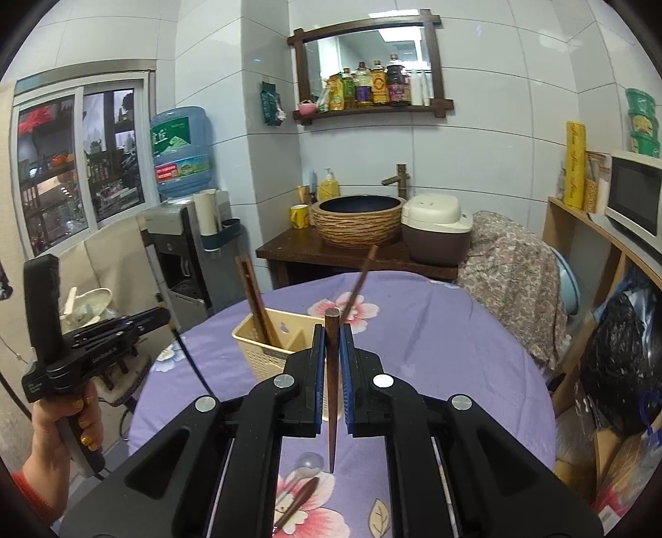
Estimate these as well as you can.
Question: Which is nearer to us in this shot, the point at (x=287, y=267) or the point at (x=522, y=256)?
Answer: The point at (x=522, y=256)

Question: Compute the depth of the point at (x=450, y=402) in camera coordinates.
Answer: Approx. 0.062 m

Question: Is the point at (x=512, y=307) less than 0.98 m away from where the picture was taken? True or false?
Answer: True

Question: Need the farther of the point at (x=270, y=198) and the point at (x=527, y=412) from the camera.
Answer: The point at (x=270, y=198)

